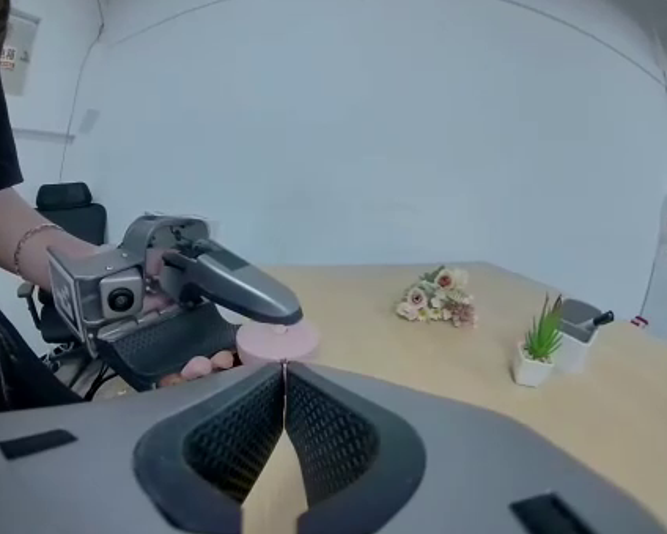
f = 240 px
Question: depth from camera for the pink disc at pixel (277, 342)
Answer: roughly 13.3 cm

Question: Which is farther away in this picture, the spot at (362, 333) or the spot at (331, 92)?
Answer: the spot at (331, 92)

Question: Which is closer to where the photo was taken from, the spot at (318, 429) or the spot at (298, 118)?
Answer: the spot at (318, 429)

